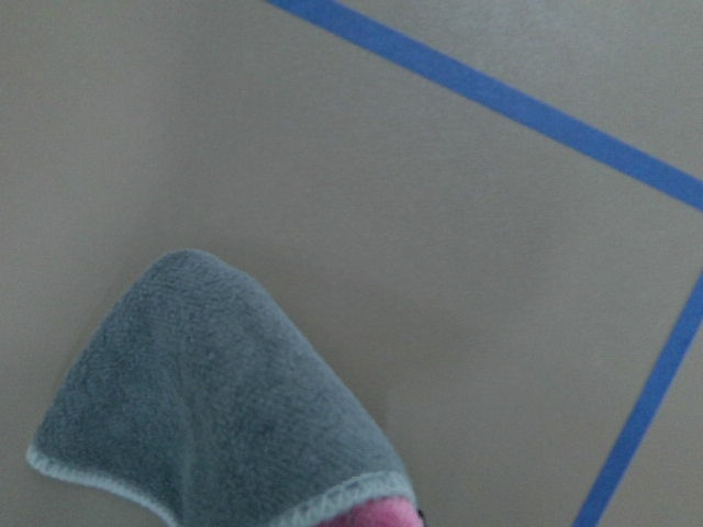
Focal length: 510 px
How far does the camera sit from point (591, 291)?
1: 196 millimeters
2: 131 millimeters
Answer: 1
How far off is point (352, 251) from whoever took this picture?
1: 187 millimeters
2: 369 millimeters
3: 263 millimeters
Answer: 1
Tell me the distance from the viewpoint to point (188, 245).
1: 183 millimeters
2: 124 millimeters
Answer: 1
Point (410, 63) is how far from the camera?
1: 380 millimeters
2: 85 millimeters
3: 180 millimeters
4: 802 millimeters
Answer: 3
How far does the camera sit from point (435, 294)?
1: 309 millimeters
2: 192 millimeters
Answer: 2
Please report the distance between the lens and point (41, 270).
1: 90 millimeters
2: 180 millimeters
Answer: 2
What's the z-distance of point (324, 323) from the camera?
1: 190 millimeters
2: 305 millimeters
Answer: 1
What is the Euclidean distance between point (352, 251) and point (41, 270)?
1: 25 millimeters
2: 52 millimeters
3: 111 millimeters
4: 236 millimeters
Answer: 3
